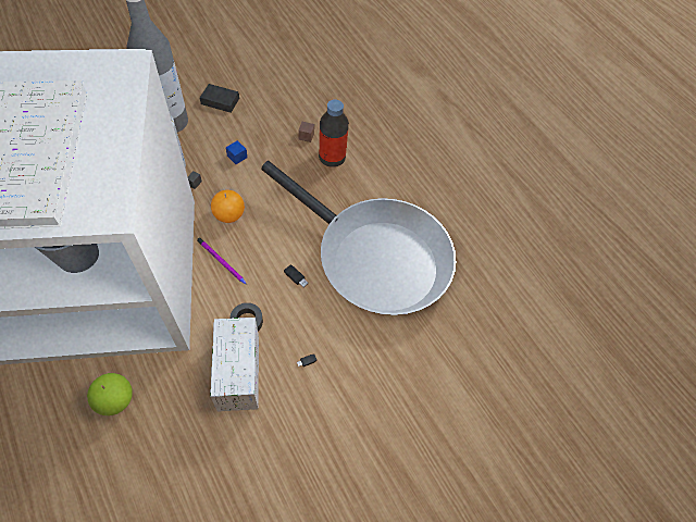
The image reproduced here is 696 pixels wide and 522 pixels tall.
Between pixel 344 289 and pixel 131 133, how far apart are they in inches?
17.55

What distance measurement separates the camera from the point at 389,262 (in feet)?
3.359

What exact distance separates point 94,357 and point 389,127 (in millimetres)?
732

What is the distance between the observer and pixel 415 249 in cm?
104.2

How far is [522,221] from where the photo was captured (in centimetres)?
109.7

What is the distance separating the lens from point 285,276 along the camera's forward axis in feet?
3.278

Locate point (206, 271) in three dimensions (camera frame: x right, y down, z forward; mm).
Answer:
(-253, 18, 994)

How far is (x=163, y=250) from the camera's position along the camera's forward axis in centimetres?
76.7

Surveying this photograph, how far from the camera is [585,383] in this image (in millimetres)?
933

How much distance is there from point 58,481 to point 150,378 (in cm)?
18.6

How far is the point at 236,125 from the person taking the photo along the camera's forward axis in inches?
46.30

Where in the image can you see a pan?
[381, 251]

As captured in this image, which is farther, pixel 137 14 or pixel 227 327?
pixel 137 14

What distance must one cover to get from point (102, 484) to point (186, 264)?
0.353 metres

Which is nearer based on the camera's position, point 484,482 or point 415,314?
point 484,482

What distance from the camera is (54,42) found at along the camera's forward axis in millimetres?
1268

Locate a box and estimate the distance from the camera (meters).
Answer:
[235,364], 0.829 meters

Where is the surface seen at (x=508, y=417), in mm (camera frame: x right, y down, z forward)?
(257, 250, 895)

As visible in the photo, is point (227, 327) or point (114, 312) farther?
point (114, 312)

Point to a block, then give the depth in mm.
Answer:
(236,152), 1100 mm
